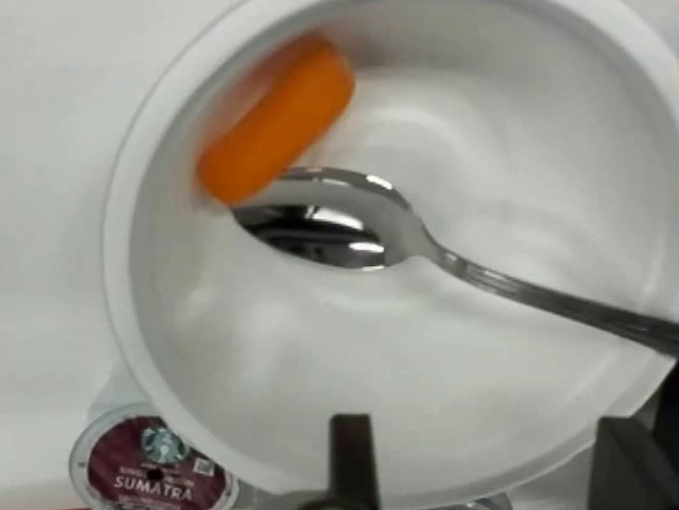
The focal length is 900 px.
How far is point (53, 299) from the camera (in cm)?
29.1
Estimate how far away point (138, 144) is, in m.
0.206
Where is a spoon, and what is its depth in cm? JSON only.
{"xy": [568, 303], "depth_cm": 26.2}
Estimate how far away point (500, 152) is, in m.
0.268
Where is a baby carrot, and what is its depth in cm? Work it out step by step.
Pixel: (277, 120)
Opposite edges: (215, 196), (341, 54)
Size in pixels = sqrt((341 - 215)^2 + (196 - 54)^2) = 190 px
Actual size ≈ 5.1 cm
Depth = focal length * actual size / size in pixels = 900 * 5.1 / 190 = 24.2 cm
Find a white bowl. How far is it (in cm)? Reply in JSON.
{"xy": [287, 368], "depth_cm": 29.1}
